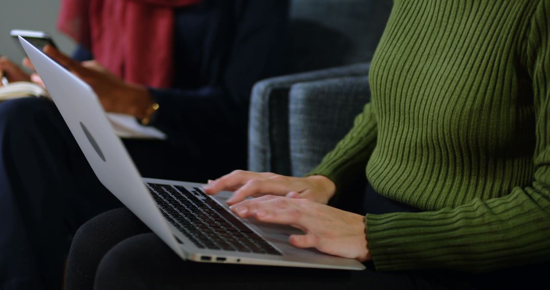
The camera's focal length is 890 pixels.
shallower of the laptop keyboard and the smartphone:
The laptop keyboard
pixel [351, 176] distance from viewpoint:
1.36 m
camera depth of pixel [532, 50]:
1.06 m
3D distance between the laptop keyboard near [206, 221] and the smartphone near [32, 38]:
0.73 m
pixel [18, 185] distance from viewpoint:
1.55 m
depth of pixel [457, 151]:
1.15 m
